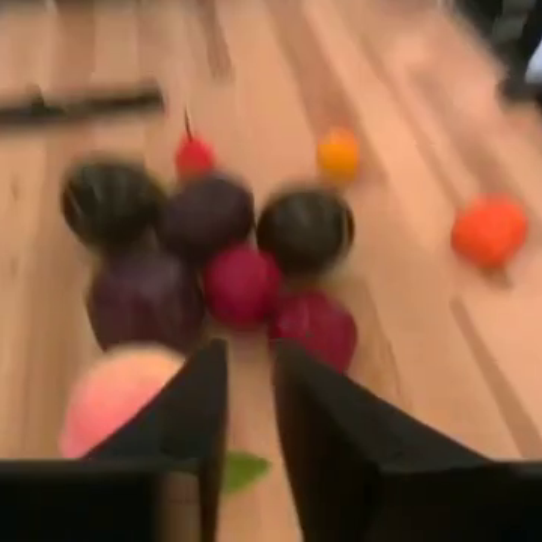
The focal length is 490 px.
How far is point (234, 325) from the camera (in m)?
0.273
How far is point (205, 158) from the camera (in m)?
0.352
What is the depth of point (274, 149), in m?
0.388
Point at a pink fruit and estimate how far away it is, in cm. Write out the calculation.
Location: (315, 322)
Opposite edges: (277, 307), (356, 344)
Span in pixels = sqrt((356 - 277)^2 + (344 - 307)^2) = 87 px
Real span: about 4.6 cm
Distance = focal length * real span / span in pixels = 490 * 4.6 / 87 = 25.9 cm
